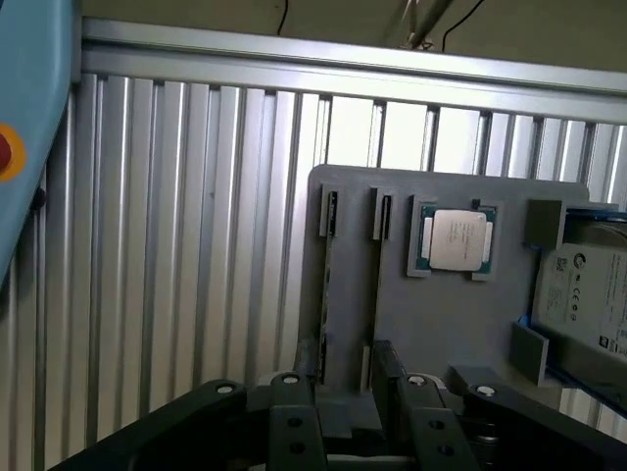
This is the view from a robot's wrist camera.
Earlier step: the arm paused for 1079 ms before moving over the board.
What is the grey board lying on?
A ridged metal surface
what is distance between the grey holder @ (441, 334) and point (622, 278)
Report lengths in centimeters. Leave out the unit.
12.0
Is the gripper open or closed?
Open
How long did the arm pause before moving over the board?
The arm paused for 1079 ms.
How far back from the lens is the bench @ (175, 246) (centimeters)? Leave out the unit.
28.8
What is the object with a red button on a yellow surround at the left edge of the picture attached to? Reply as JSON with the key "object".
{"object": "light blue casing"}
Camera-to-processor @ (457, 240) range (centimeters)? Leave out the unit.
27.0
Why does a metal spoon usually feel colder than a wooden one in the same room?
Metal conducts heat away from your hand faster than wood does.
